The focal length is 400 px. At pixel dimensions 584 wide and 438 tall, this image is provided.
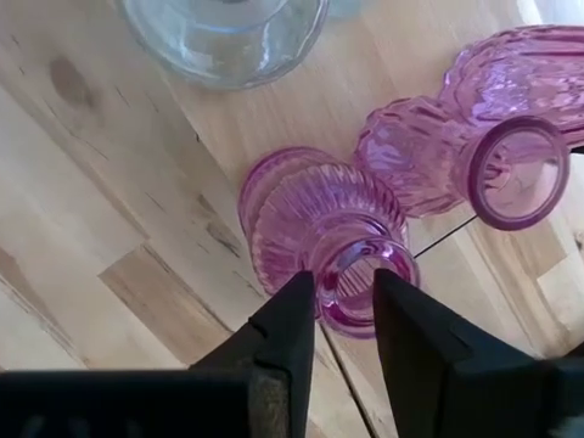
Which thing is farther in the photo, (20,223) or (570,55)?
(20,223)

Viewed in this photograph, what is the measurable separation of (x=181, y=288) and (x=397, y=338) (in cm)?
21.8

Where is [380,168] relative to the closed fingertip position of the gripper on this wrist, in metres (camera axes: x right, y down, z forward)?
(0.030, -0.044, 0.092)

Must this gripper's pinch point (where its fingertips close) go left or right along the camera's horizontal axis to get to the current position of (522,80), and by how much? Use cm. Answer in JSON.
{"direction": "right", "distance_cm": 9.4}

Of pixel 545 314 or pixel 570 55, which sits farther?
pixel 545 314

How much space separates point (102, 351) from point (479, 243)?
291 millimetres

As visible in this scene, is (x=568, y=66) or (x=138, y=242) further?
(x=138, y=242)

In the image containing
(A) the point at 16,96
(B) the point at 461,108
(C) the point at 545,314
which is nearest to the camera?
(B) the point at 461,108

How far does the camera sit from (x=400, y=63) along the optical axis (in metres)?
0.221

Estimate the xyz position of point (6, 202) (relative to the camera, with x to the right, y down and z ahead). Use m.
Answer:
(-0.174, -0.010, 0.246)

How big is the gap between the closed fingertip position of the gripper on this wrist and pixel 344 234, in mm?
20

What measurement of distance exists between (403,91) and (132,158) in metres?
0.170

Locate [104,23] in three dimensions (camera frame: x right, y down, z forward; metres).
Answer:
(-0.109, -0.114, 0.232)

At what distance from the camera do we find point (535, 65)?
0.173 meters

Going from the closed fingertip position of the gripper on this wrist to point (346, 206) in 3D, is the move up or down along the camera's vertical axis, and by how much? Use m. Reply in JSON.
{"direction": "up", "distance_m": 0.023}

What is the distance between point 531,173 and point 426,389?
9.3 centimetres

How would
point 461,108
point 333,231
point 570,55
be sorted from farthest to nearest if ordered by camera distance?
point 461,108, point 570,55, point 333,231

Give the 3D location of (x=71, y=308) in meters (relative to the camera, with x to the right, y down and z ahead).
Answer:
(-0.147, 0.060, 0.267)

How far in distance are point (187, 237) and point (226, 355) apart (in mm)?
216

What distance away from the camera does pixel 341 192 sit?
5.55 inches

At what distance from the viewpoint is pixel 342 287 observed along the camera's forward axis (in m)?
0.112

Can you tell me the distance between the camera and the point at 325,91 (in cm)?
21.7

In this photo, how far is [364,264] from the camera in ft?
0.372

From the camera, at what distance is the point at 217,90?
0.683 feet

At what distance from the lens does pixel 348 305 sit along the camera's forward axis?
0.113 metres

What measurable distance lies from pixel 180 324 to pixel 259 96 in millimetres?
168

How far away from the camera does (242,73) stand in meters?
0.206
